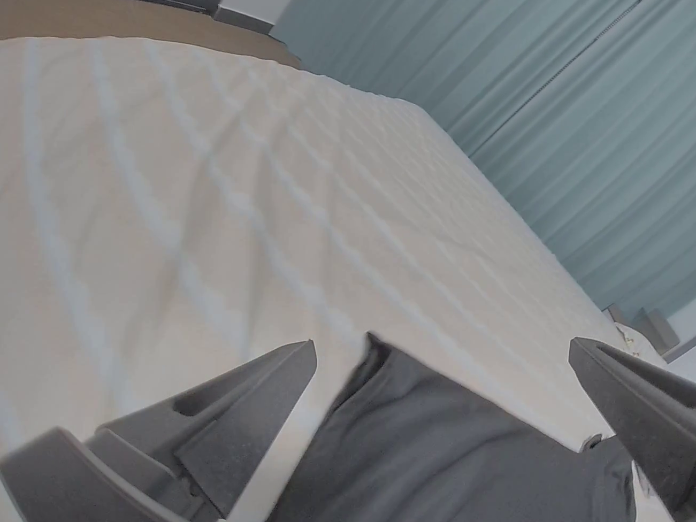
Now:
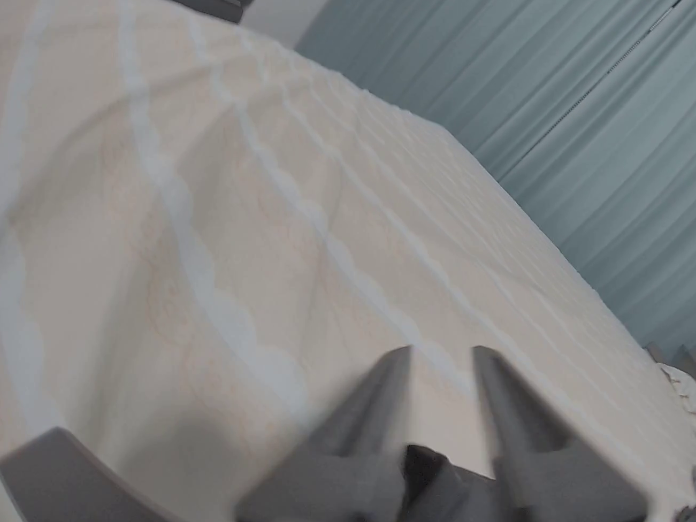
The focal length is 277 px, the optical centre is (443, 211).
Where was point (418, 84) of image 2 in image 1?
[398, 59]
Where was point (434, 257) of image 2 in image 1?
[395, 233]
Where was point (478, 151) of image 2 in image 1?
[454, 125]
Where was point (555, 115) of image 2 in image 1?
[527, 92]
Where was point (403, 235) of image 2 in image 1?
[375, 220]
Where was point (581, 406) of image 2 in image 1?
[497, 336]
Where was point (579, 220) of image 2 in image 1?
[546, 190]
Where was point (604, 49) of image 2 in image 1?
[578, 30]
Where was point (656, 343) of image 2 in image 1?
[617, 305]
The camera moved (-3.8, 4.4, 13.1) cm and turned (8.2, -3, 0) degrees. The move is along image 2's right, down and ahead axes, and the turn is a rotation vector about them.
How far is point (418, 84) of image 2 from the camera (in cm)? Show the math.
In image 1: (398, 59)
Lens distortion: too large to triangulate
Depth by eye: about 141.7 cm
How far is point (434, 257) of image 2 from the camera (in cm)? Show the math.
In image 1: (395, 233)
Lens distortion: small
Corrected for the turn = (395, 233) rotated by (-8.2, 3, 0) degrees = (409, 273)
Parallax in x = 409 - 434 = -25 px
Pixels from centre = 409 - 443 = -34 px
Depth = (focal length * move right - pixels from centre * move ahead) / parallax = (277 * (-3.8) - (-34) * 13.1) / (-25) = (-1052.6 - (-445.4)) / (-25) = -607.2 / (-25) = 24.3 cm
